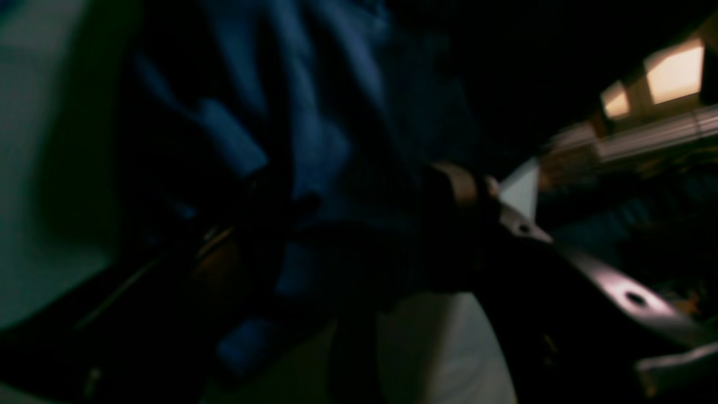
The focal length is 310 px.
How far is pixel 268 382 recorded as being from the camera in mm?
107

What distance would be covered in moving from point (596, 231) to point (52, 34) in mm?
853

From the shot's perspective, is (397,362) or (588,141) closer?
(397,362)

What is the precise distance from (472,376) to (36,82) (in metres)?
0.242

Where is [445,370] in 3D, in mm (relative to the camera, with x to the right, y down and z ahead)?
(47, 96, 176)

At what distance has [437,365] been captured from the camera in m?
0.173

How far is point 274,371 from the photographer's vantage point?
11.0 cm

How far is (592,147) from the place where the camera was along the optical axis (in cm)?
71.4

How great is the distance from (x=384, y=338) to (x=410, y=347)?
0.071ft

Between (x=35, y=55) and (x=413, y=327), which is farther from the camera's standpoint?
(x=413, y=327)

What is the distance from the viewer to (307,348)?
119 mm

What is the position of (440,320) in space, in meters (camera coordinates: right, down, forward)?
(0.045, 0.070, 0.183)

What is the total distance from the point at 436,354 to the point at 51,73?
198 mm

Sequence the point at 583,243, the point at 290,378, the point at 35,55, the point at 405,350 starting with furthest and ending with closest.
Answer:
the point at 583,243, the point at 405,350, the point at 290,378, the point at 35,55

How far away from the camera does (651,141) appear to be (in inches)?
25.63

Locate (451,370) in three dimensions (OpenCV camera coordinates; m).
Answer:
(0.051, 0.098, 0.181)

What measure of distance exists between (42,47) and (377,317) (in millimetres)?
150

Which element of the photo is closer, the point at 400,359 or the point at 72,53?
the point at 72,53

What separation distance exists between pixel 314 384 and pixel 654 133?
0.865 meters

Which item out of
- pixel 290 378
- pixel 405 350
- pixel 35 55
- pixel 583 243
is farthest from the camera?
pixel 583 243

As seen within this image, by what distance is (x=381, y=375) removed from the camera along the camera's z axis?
0.142 meters

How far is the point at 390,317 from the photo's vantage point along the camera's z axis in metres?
0.154

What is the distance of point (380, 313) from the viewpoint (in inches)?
5.89
